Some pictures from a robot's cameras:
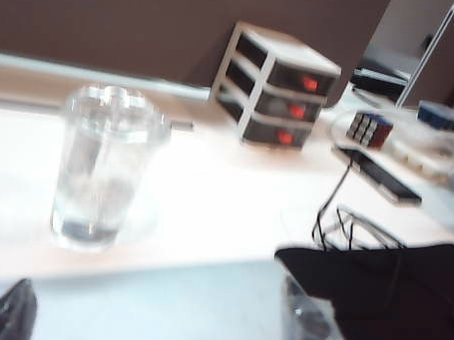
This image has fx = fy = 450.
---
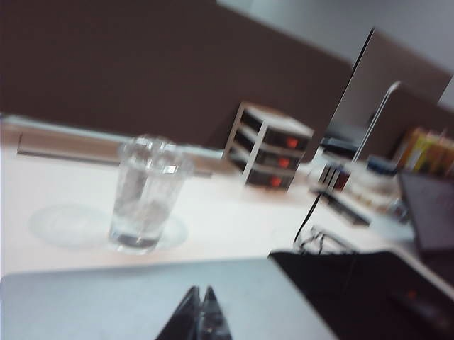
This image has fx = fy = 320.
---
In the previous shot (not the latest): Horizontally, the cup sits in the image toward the left.
